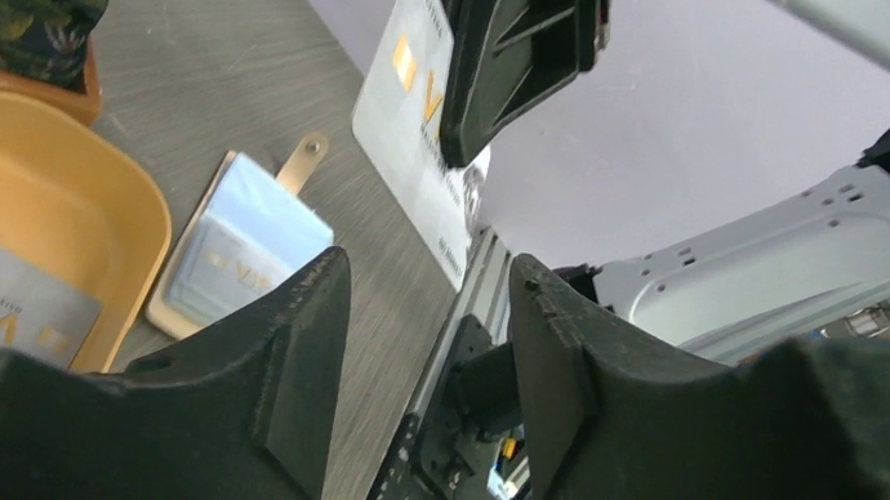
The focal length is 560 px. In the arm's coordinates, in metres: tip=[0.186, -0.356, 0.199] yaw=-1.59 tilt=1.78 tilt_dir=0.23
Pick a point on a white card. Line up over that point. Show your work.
White card: at (401, 99)
Where the gripper would land: (427, 263)
Offset right in the picture ≈ -0.038 m
Offset up in the picture ≈ -0.001 m
Picture right, in the arm's axes = (cos(yaw), sin(yaw)) = (cos(-1.59), sin(-1.59)) = (-0.019, -1.000)
Picture up, in the arm's axes = (-sin(yaw), cos(yaw)) = (1.000, -0.019)
Move = offset right × picture right + offset up × picture up = -0.038 × (-0.019, -1.000) + (-0.001) × (1.000, -0.019) = (0.000, 0.038) m
Goal = tip + move = (0.186, -0.356) + (0.000, 0.038) = (0.186, -0.318) m
Distance to move = √(0.000² + 0.038²) = 0.038 m
Lined up already (within 0.02 m)? 0.038 ≥ 0.02, so no
